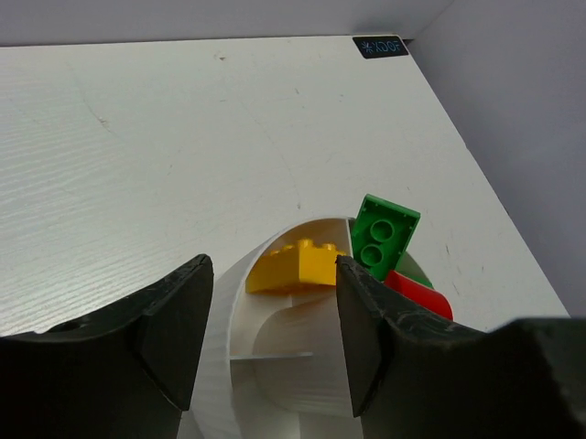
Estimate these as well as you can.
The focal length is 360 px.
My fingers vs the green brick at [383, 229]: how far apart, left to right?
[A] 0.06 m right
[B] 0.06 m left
A
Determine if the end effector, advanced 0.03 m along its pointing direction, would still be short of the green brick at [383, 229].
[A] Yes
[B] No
A
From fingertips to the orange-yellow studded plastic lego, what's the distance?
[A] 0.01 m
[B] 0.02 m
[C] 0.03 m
C
